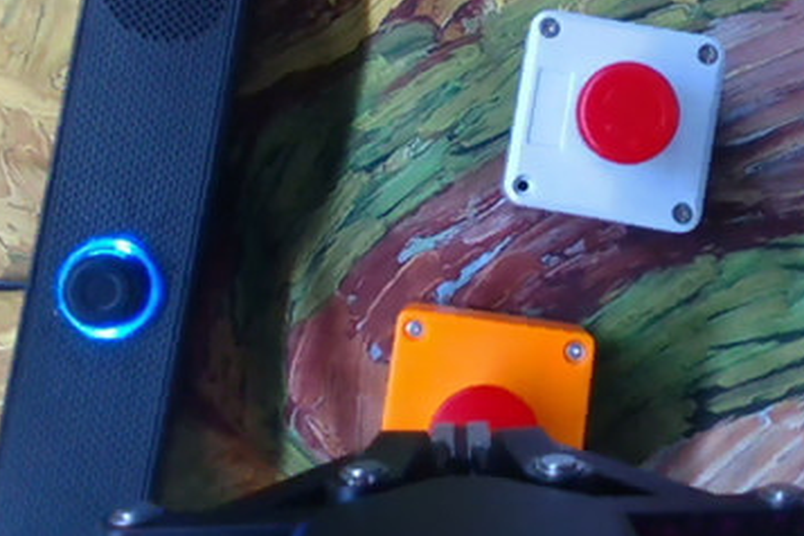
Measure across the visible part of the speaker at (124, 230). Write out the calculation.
True size: about 5.7 cm
Edges: (43, 215), (200, 245)
Size in pixels = sqrt((200 - 43)^2 + (245 - 215)^2) = 160 px
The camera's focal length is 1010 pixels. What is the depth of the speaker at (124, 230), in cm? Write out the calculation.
Distance = focal length * true size / size in pixels = 1010 * 5.7 / 160 = 36.0 cm
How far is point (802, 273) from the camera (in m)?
0.424
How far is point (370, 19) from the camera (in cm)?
42.8
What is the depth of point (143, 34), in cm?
37.5
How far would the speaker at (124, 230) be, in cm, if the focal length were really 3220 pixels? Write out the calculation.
Distance = focal length * true size / size in pixels = 3220 * 5.7 / 160 = 114.7 cm
